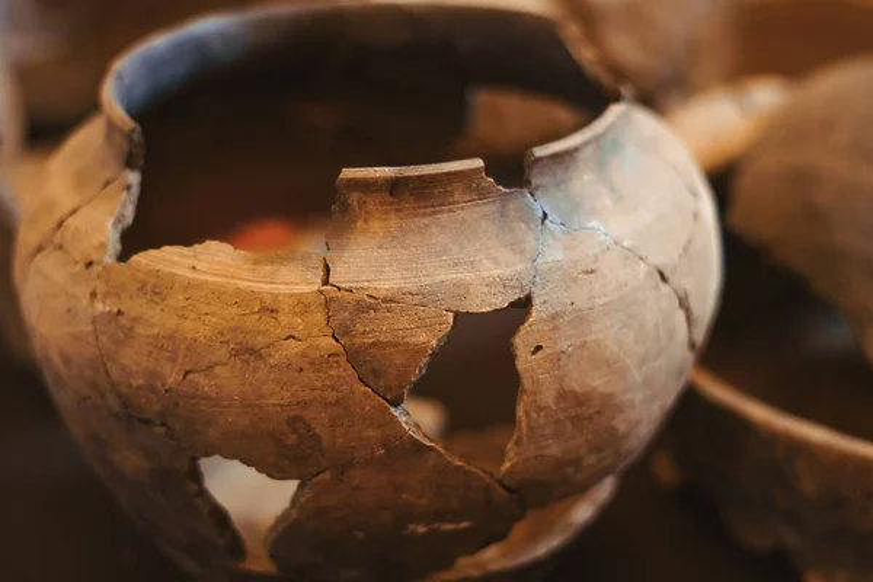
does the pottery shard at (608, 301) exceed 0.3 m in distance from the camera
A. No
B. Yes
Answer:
B. Yes
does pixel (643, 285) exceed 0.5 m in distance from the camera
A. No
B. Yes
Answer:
A. No
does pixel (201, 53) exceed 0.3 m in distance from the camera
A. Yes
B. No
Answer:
A. Yes
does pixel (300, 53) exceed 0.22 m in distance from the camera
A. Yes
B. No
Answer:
A. Yes
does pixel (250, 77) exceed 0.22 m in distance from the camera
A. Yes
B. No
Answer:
A. Yes
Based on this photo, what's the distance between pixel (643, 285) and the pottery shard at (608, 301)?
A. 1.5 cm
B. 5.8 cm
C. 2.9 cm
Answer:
A. 1.5 cm
